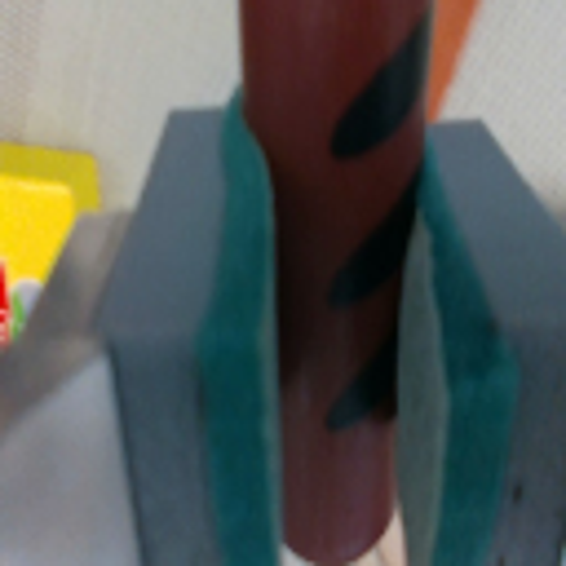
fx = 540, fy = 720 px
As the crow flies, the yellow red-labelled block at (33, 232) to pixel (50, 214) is 7 mm.
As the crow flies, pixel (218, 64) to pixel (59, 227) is 63 mm.
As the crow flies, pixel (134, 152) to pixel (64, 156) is 20 mm.
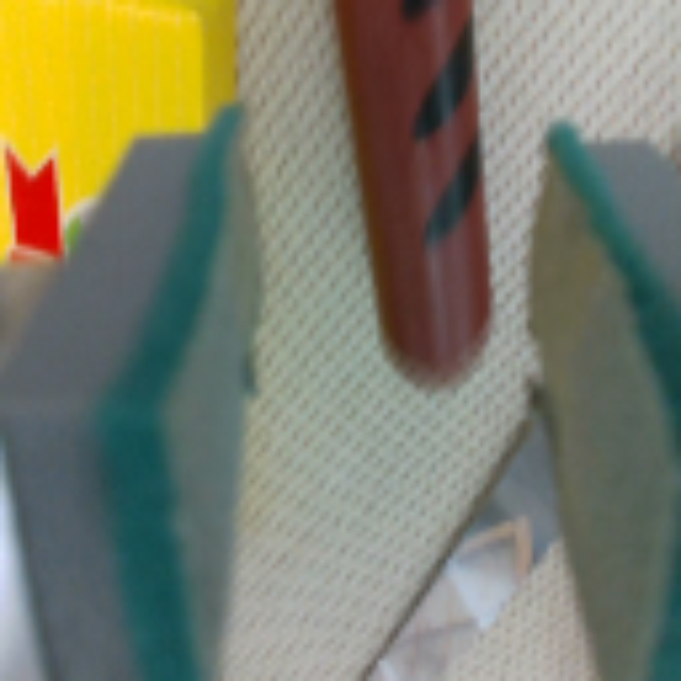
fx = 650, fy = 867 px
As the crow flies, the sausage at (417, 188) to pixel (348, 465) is 55 mm.
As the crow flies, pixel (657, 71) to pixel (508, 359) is 47 mm.
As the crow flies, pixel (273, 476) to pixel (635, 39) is 94 mm.
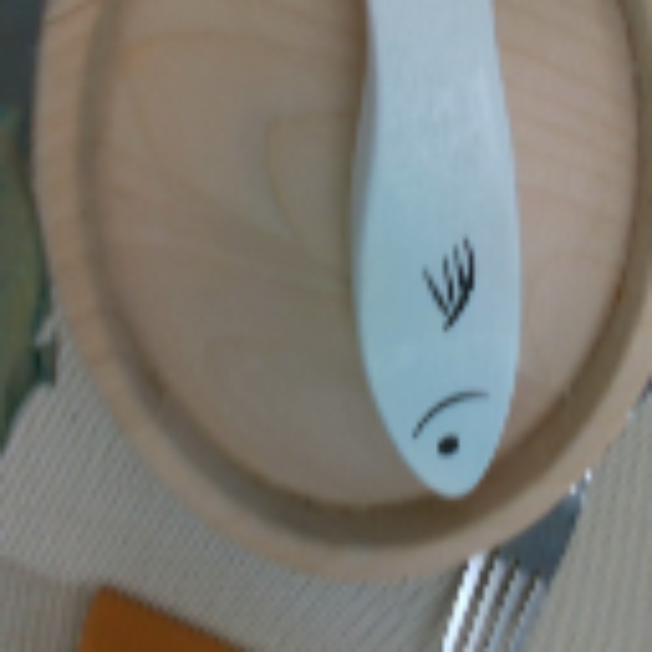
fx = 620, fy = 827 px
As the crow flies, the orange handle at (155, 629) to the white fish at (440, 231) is 121 mm.
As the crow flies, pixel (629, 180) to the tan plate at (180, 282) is 98 mm.
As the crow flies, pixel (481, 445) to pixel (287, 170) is 62 mm.
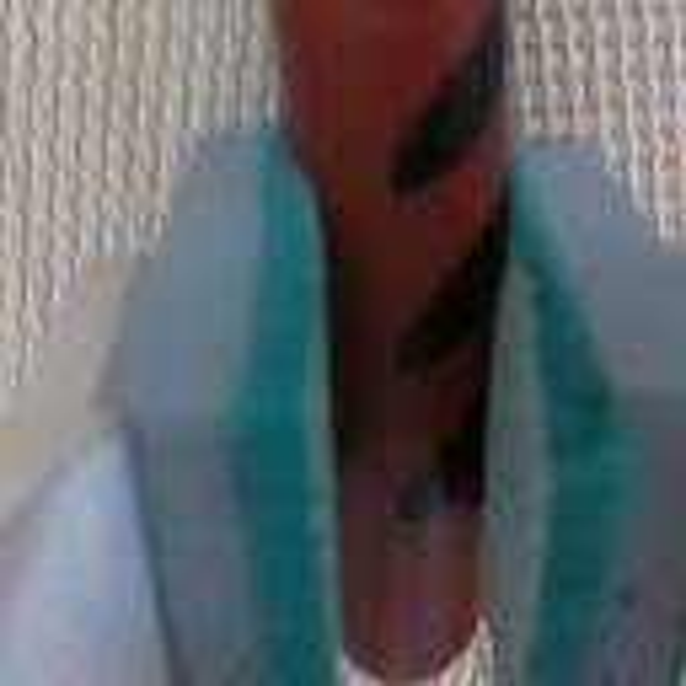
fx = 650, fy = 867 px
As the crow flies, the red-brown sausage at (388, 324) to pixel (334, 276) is 7 mm.
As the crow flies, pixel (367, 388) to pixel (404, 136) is 21 mm.
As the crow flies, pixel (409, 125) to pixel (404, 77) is 3 mm.
